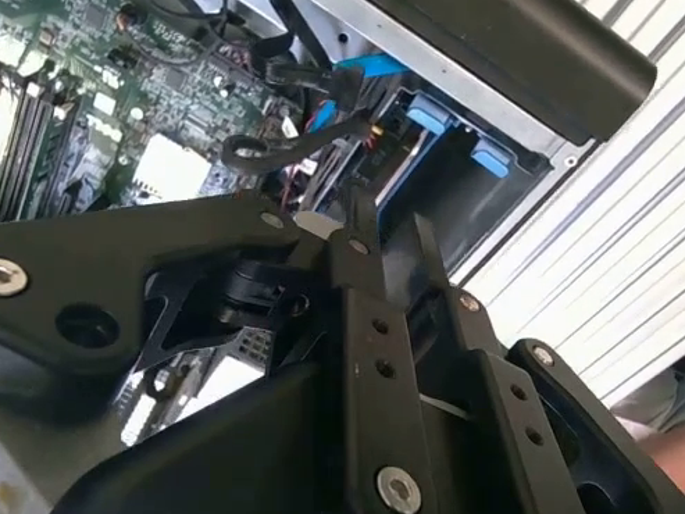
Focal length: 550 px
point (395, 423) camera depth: 7.6 centimeters
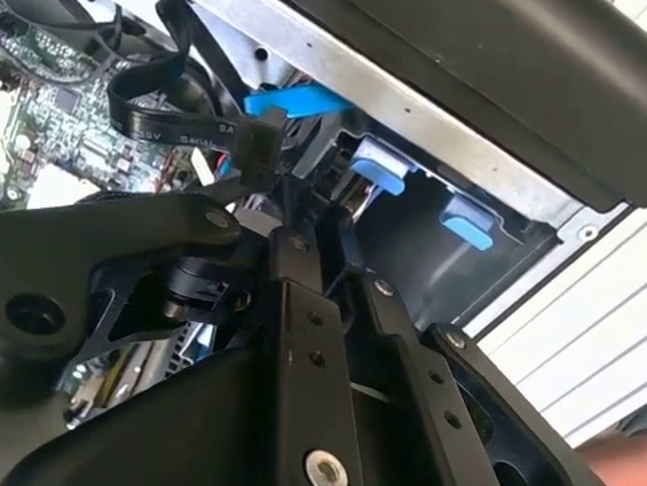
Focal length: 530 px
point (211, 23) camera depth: 18.4 centimeters
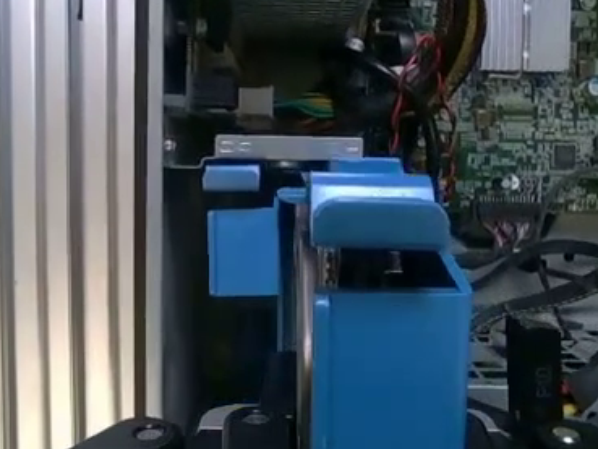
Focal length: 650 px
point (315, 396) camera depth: 9.4 centimeters
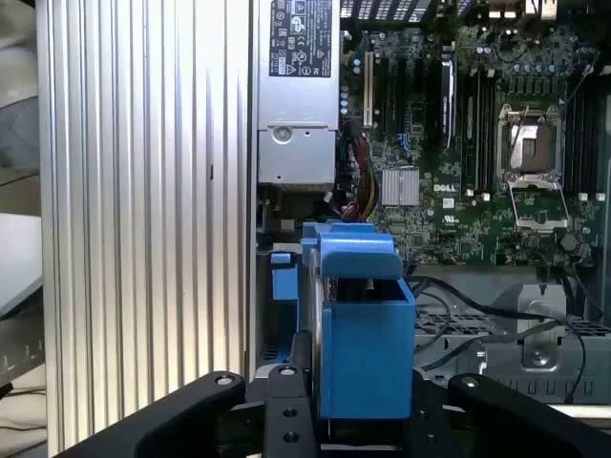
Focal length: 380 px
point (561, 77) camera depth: 44.6 centimeters
